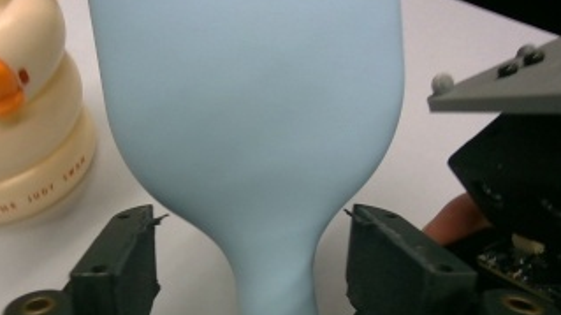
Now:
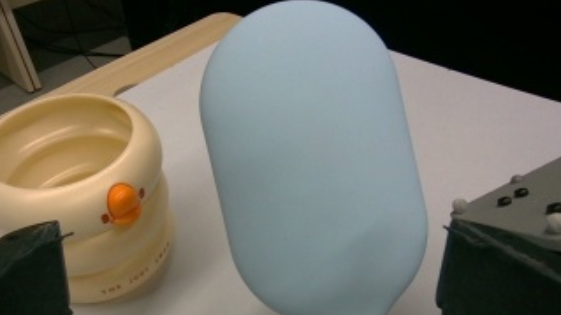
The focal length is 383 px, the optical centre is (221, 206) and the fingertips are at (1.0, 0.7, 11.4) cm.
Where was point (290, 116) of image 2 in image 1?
out of view
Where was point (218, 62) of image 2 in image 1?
out of view
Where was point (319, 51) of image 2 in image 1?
out of view
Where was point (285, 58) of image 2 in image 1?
out of view
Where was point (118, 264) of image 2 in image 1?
[7, 176]
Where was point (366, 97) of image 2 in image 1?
out of view
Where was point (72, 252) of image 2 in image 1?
out of view
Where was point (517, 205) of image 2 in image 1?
[526, 72]
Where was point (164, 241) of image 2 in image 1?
[76, 155]
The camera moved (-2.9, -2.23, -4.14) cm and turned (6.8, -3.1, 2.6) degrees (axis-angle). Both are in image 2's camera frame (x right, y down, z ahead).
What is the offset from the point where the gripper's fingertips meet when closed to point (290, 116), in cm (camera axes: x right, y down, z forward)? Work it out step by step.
Match in image 1: out of view, so can't triangulate
Estimated depth ~ 13.2 cm
Right of the camera = (x - centre x) * depth / focal length = (290 - 221) * 13.2 / 383 = 2.4 cm
Down from the camera = (y - centre y) * depth / focal length = (116 - 206) * 13.2 / 383 = -3.1 cm
Offset = (right, down, depth) - fingertips = (2.4, -3.1, 13.2) - (1.0, 0.7, 11.4) = (1.4, -3.8, 1.8) cm
Between the fingers? no
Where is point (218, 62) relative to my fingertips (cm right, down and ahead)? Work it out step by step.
Match in image 1: out of view, so can't triangulate
Estimated depth ~ 14.2 cm
Right of the camera = (x - centre x) * depth / focal length = (218 - 221) * 14.2 / 383 = -0.1 cm
Down from the camera = (y - centre y) * depth / focal length = (62 - 206) * 14.2 / 383 = -5.3 cm
Offset = (right, down, depth) - fingertips = (-0.1, -5.3, 14.2) - (1.0, 0.7, 11.4) = (-1.1, -6.0, 2.8) cm
Between the fingers? no
